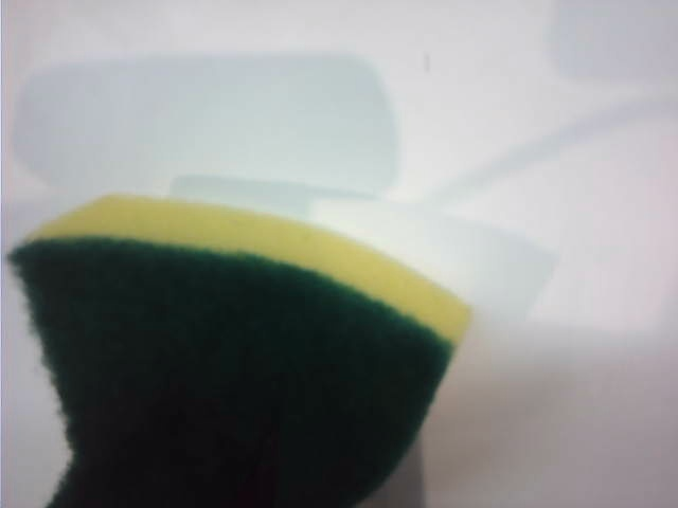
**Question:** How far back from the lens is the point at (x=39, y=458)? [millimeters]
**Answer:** About 121mm from the camera.

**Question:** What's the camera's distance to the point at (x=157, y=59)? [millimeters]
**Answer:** 105mm or so.

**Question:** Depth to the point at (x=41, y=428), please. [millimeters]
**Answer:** Around 119mm.

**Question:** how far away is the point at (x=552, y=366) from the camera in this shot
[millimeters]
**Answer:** It's about 95mm away.

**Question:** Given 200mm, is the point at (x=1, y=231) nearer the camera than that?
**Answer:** Yes.

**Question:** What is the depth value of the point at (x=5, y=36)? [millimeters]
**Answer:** 111mm from the camera.

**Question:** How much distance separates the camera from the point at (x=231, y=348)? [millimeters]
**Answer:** Estimated at 102mm.

